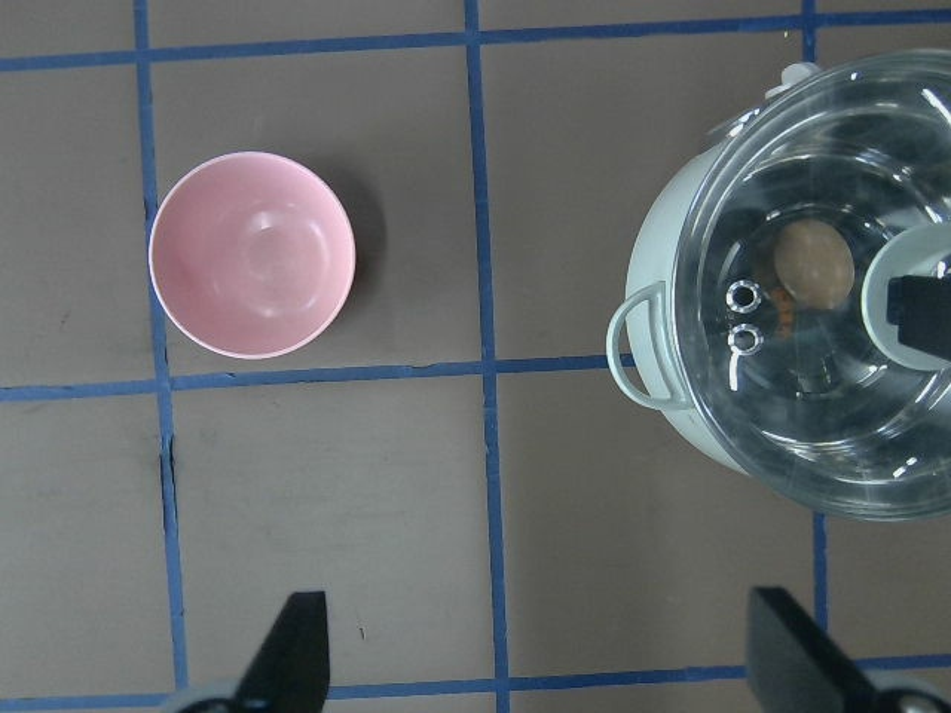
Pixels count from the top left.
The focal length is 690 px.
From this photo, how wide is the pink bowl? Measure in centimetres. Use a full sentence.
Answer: The estimated width of the pink bowl is 13.4 centimetres.
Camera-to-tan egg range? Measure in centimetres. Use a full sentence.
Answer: From the lens, the tan egg is about 42.4 centimetres away.
